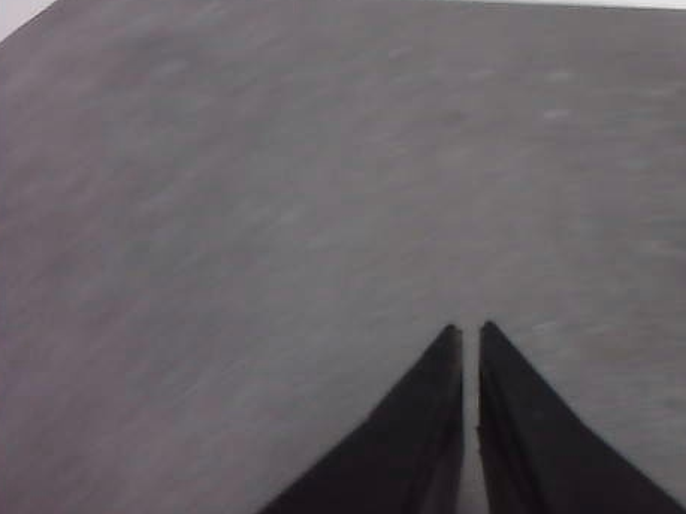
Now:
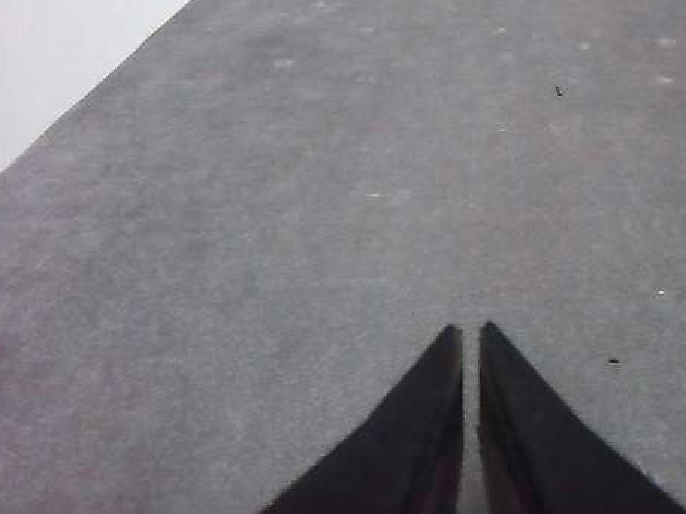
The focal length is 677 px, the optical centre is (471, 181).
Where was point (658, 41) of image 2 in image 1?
[552, 74]
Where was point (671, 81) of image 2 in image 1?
[563, 115]
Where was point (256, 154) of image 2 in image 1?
[134, 162]
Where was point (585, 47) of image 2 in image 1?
[481, 74]
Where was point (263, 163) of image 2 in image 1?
[142, 172]
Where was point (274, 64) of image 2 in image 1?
[159, 65]
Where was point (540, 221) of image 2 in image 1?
[433, 249]
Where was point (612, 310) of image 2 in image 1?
hidden
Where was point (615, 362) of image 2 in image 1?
hidden
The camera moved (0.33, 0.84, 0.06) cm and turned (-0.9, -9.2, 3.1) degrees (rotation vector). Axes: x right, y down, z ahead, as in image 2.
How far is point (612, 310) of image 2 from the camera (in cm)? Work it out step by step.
Same point in image 1: hidden, so can't triangulate
Depth by eye ≈ 29.8 cm
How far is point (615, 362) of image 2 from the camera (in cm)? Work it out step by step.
Same point in image 1: hidden, so can't triangulate
Depth by eye ≈ 27.3 cm
